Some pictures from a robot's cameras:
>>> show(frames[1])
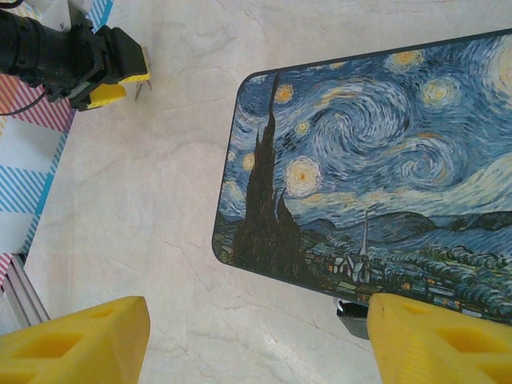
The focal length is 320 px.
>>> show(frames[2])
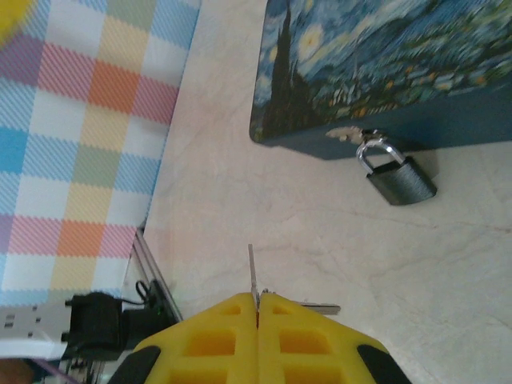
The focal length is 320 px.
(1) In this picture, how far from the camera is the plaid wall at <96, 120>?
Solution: 0.658 meters
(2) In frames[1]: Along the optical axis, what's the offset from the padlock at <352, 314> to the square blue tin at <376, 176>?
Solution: -0.042 meters
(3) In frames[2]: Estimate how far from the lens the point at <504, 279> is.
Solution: 0.158 meters
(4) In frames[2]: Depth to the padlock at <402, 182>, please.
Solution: 0.188 meters
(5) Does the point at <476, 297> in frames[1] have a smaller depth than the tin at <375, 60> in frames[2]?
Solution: Yes
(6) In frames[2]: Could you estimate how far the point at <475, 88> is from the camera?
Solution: 0.114 meters
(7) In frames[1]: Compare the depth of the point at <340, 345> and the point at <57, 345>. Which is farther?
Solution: The point at <340, 345>
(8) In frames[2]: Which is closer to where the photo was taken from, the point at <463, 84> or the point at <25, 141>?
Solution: The point at <463, 84>
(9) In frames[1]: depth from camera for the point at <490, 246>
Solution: 0.123 meters
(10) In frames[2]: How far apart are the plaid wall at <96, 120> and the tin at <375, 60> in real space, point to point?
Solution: 0.643 meters
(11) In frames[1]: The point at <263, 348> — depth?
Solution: 0.260 meters
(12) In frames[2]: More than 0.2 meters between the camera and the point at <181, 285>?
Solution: Yes
